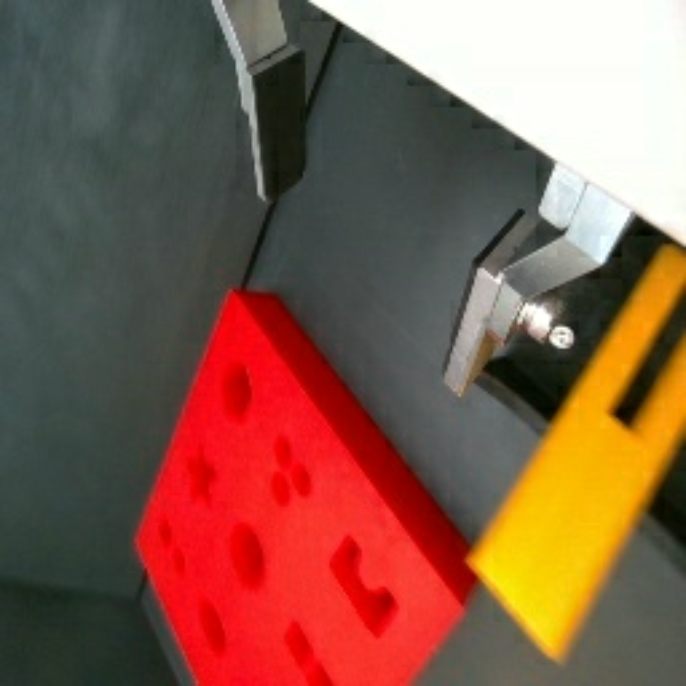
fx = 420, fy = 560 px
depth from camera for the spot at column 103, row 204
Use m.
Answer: About 0.336 m.
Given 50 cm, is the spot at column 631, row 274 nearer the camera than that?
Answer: Yep.
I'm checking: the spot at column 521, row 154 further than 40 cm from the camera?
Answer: Nope.
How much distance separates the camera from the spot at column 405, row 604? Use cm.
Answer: I'd say 24.8 cm.
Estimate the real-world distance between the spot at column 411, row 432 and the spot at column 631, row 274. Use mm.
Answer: About 149 mm.
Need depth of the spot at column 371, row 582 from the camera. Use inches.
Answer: Depth: 10.3 in.
